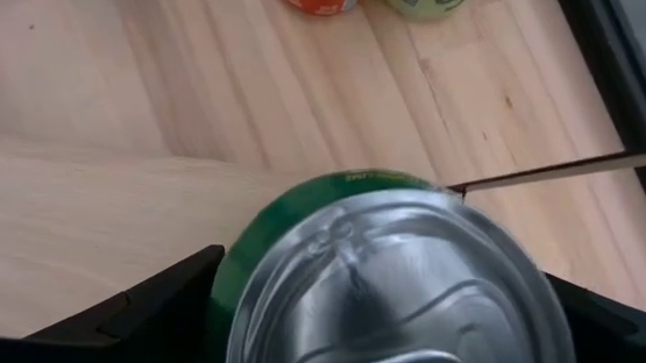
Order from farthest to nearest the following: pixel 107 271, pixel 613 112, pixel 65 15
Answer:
pixel 613 112, pixel 65 15, pixel 107 271

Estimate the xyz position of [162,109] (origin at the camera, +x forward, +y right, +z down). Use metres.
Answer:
(0.220, -0.094, -0.042)

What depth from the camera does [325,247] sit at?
63 millimetres

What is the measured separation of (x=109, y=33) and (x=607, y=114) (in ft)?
1.054

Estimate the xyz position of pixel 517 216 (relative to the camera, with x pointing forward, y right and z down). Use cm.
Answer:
(24.1, 12.3, 2.3)

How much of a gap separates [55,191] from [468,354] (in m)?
0.180

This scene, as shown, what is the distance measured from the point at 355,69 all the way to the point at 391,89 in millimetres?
26

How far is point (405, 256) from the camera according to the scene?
2.49 inches

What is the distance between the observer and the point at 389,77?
0.790 ft

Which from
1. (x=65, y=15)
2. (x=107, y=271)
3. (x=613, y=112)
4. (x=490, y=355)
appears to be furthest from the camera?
(x=613, y=112)

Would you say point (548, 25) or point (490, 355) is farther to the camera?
point (548, 25)

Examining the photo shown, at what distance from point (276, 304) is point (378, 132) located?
0.186 meters

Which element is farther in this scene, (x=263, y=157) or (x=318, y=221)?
(x=263, y=157)

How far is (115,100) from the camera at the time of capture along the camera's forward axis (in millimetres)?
217

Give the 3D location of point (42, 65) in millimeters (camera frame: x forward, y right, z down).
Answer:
(214, -163, -67)

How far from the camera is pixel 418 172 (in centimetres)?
23.6

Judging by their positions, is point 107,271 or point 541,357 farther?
point 107,271

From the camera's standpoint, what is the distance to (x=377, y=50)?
24.2cm

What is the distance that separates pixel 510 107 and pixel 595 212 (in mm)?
88

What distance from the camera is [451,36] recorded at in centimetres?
25.0

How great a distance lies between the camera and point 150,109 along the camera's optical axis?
21.9 centimetres

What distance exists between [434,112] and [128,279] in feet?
0.643

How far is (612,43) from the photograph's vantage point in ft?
0.813
